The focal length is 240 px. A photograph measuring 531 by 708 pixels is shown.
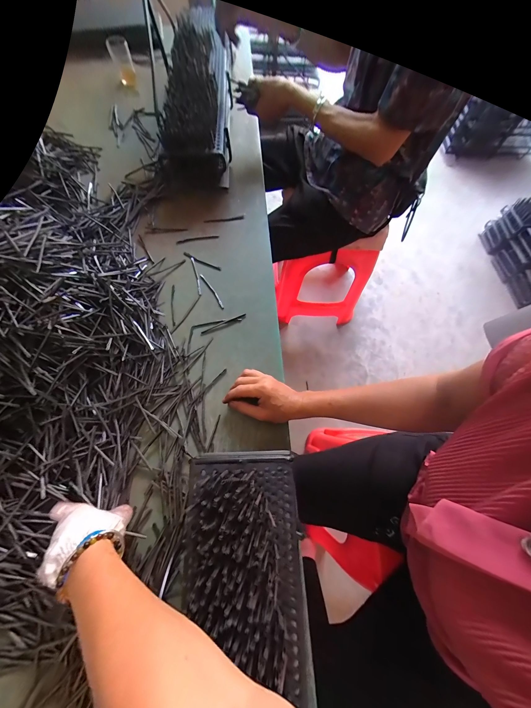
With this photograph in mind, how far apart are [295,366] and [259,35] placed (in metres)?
2.06

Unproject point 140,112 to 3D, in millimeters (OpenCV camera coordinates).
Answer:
(-368, -714, 714)

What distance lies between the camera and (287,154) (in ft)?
2.59

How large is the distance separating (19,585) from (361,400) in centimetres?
56.2

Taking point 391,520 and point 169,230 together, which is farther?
point 169,230

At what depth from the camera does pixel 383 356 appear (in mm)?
1170

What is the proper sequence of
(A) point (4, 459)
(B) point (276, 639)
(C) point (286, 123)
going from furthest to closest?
1. (C) point (286, 123)
2. (A) point (4, 459)
3. (B) point (276, 639)

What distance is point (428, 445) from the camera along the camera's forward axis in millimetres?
434

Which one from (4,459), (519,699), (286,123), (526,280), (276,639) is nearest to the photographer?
(519,699)

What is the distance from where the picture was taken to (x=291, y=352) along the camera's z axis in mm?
1143

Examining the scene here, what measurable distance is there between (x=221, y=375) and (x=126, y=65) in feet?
3.31

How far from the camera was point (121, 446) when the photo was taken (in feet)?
1.31

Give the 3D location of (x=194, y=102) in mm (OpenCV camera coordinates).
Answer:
(-161, -568, 546)

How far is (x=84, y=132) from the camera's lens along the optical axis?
67.4cm

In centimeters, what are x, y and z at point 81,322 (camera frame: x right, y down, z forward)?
(-33.0, -5.7, 43.4)

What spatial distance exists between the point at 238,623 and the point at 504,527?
26.4 cm

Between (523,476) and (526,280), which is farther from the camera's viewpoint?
(526,280)

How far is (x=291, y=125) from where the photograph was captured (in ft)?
2.47

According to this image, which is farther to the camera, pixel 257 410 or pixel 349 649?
pixel 349 649

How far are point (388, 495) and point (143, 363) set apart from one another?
49.2 centimetres

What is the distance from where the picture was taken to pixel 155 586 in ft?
1.10

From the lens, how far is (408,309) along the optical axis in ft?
4.25

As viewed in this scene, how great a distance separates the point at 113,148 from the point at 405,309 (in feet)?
4.48
